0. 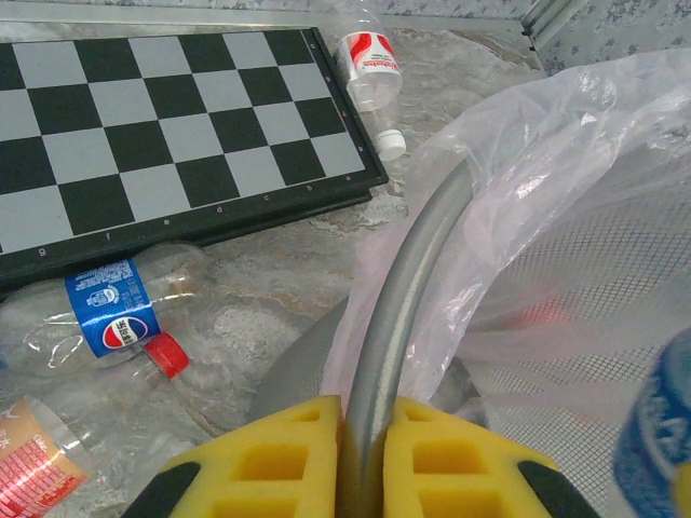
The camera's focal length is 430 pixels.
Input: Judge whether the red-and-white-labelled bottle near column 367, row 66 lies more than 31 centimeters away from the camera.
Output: yep
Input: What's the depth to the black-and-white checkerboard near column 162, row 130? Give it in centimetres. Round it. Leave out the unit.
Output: 33
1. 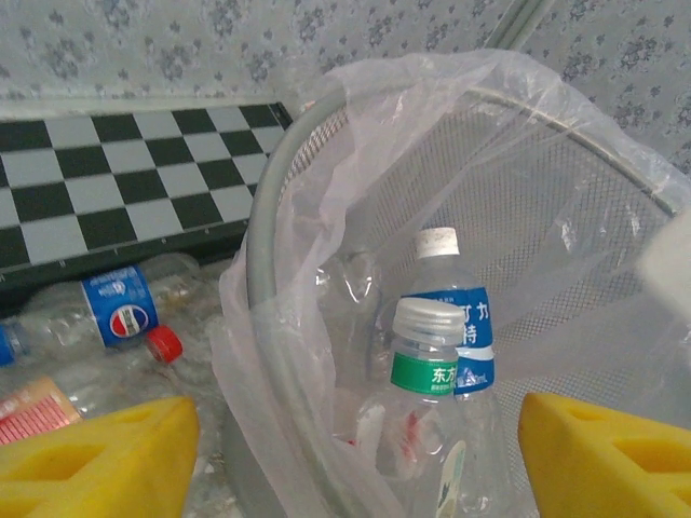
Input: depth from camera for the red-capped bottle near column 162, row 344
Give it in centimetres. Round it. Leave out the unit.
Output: 33
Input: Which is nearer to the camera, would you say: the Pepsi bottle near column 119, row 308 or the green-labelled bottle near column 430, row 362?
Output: green-labelled bottle
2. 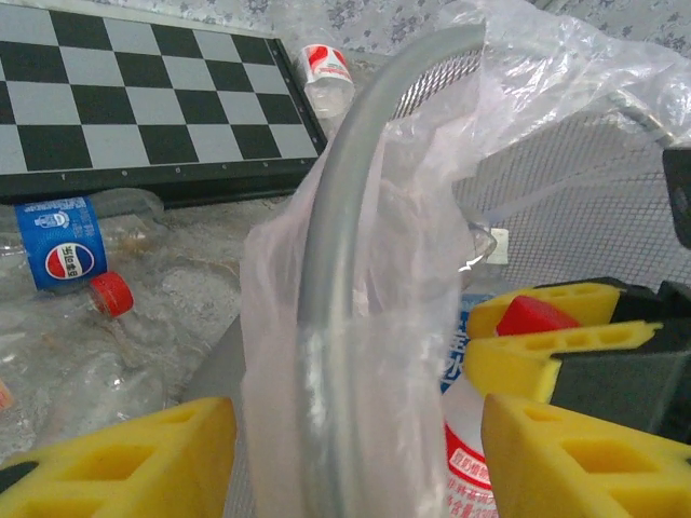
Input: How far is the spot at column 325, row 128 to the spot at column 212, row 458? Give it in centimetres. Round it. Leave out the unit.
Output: 42
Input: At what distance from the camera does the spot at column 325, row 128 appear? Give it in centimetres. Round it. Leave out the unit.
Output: 46
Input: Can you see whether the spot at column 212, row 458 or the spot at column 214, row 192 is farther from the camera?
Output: spot at column 214, row 192
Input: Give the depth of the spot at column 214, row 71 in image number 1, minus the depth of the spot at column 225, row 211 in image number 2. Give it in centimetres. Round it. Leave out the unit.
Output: 16
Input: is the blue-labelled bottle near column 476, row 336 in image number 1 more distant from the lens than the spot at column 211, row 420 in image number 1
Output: nope
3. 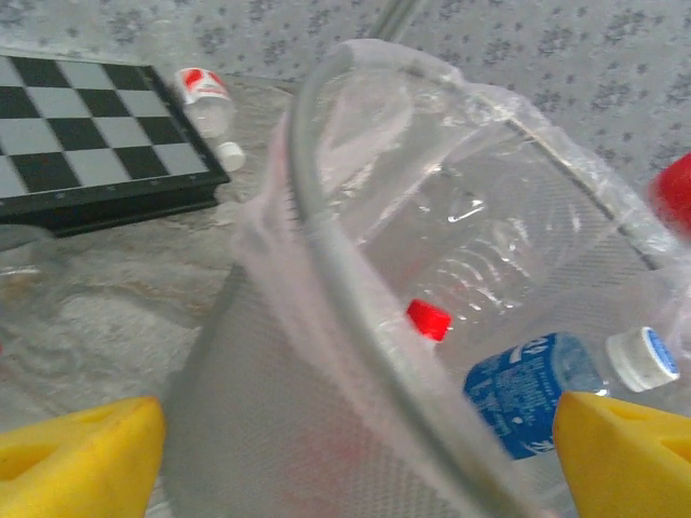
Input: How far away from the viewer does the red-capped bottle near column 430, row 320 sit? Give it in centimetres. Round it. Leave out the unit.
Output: 27
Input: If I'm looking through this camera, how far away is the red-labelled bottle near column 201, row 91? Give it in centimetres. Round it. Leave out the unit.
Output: 47
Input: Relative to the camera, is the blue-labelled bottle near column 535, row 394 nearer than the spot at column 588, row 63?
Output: yep
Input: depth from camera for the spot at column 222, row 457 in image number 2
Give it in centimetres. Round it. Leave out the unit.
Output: 9
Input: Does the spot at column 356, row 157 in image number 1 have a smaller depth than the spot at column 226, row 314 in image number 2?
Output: yep
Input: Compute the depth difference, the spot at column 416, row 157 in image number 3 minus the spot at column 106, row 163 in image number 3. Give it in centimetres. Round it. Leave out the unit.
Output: -13
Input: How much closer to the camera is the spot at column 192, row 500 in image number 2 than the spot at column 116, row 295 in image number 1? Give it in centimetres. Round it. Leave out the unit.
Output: 25
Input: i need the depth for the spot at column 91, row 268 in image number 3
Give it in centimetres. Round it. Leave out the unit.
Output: 36
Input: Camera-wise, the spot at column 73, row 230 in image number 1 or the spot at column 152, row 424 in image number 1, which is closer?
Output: spot at column 152, row 424 in image number 1
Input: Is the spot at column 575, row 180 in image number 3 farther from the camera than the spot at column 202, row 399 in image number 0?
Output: nope
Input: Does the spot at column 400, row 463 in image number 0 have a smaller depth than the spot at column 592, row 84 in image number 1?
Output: yep
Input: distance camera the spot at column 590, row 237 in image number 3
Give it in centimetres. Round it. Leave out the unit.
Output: 28
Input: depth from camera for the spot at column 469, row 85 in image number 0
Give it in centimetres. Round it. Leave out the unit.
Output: 55
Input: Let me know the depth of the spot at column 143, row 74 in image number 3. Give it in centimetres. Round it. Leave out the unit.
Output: 47
